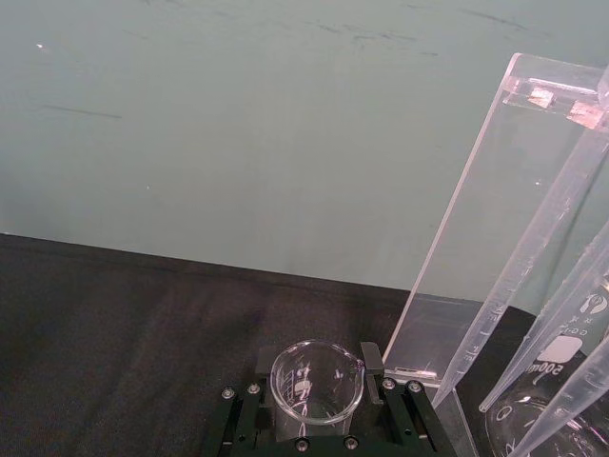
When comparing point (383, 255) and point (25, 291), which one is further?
point (383, 255)

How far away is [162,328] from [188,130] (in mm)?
442

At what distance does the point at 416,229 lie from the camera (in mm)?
712

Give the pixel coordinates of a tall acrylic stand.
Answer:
[477, 248]

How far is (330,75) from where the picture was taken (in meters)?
0.56

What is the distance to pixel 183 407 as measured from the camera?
201 millimetres

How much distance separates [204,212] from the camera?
0.70 m

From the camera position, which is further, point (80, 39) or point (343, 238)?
point (343, 238)

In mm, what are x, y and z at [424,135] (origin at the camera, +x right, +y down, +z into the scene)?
(196, -151, 602)

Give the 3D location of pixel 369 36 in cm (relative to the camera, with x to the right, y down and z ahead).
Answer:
(9.4, -27.1, 52.3)

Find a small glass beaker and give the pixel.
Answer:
[316, 381]

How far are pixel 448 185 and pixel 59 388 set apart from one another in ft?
2.02

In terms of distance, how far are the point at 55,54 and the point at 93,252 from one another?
42.7cm

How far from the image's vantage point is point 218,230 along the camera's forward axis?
0.73m

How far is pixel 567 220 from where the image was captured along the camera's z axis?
685 millimetres

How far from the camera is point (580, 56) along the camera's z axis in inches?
20.76

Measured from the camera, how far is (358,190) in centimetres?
66.6

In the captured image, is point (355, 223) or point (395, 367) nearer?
point (395, 367)

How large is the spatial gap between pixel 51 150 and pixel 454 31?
2.167 ft
